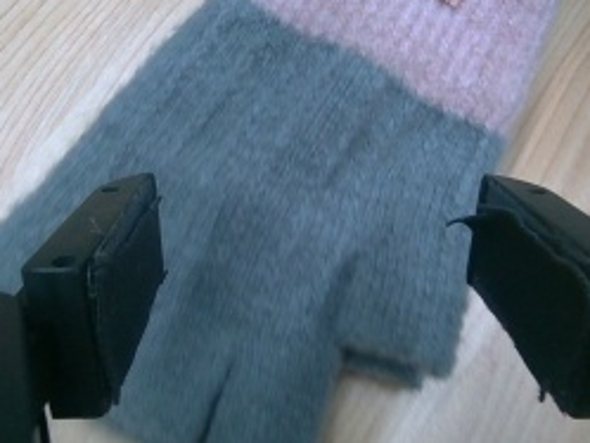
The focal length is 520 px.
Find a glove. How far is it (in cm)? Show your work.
Pixel: (313, 195)
Edges: (170, 39), (462, 306)
Size in the image = √((462 − 170)² + (306 − 39)²) = 396 px
Physical size ≈ 11.8 cm
Distance from the camera = focal length × physical size ÷ size in the image = 520 × 11.8 ÷ 396 = 15.5 cm
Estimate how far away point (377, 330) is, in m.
0.13
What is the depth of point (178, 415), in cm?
12.6
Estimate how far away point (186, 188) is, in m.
0.14
